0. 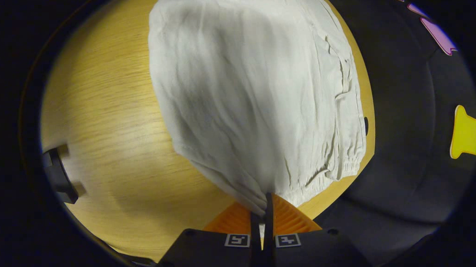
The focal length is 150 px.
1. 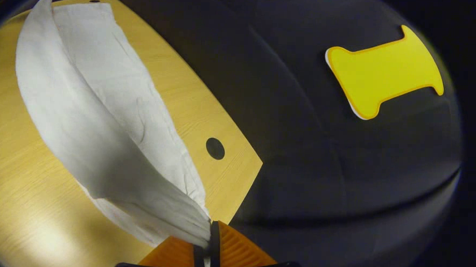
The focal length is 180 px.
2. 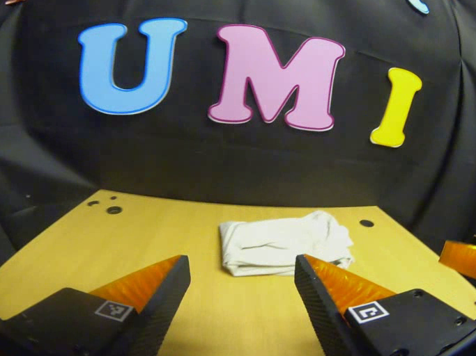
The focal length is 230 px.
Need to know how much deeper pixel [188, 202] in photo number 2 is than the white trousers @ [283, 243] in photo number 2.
21.1 cm

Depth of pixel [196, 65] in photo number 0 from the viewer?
10.3 cm

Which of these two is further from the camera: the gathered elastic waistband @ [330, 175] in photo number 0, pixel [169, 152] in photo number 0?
the gathered elastic waistband @ [330, 175] in photo number 0

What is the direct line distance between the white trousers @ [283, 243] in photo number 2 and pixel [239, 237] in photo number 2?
11.9 cm

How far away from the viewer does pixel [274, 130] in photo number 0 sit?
13.8 cm

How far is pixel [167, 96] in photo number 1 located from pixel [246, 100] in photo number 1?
20.0 cm

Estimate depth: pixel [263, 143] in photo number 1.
49.7 cm

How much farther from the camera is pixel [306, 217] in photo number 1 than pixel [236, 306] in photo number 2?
5.9 cm

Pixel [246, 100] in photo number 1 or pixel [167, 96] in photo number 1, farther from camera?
pixel [246, 100] in photo number 1

